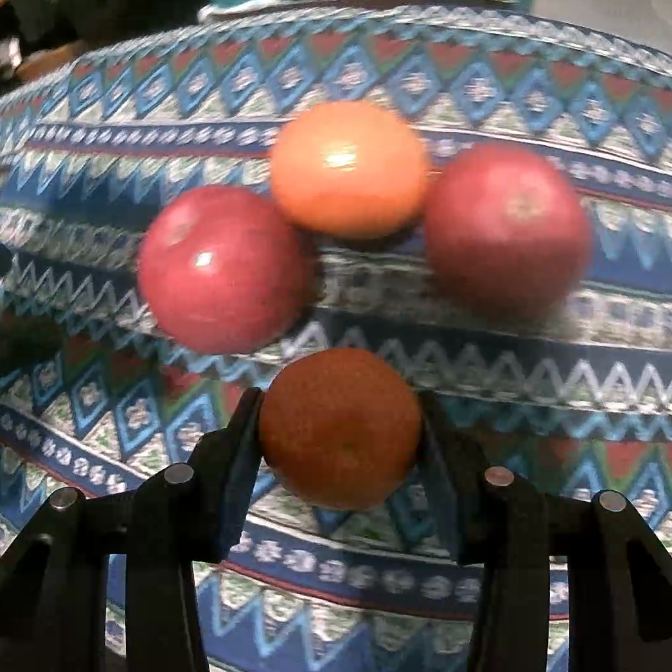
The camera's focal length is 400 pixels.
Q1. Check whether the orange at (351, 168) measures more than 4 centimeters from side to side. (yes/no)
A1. Yes.

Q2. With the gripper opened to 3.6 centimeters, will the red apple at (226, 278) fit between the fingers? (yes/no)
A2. No.

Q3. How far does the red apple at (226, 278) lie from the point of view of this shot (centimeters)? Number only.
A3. 13.0

